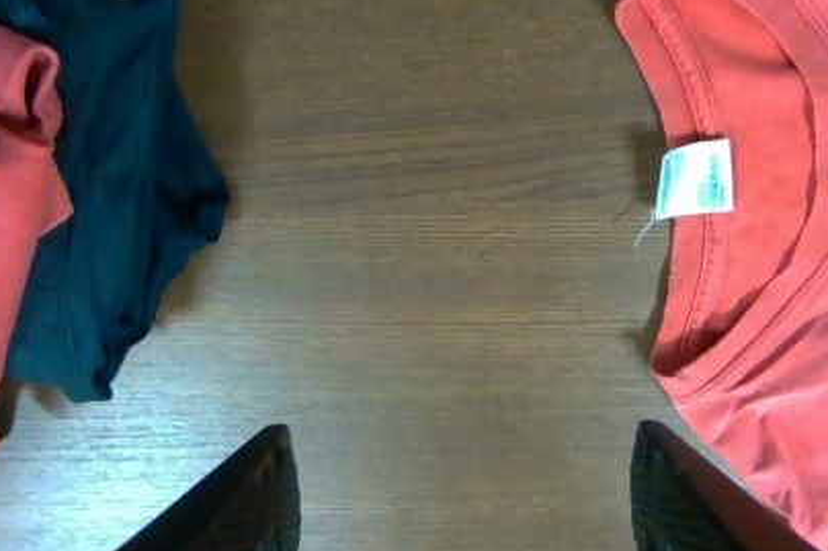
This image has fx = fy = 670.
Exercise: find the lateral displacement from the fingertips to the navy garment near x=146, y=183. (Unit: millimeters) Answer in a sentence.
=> The sideways correction needed to align the end effector with the navy garment near x=146, y=183 is 135 mm left.
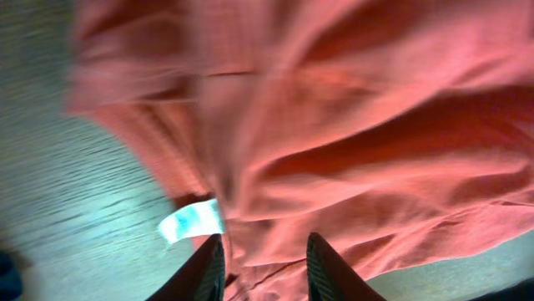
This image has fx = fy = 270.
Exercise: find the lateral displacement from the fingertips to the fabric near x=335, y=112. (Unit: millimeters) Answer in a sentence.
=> The sideways correction needed to align the end effector with the fabric near x=335, y=112 is 27 mm right.
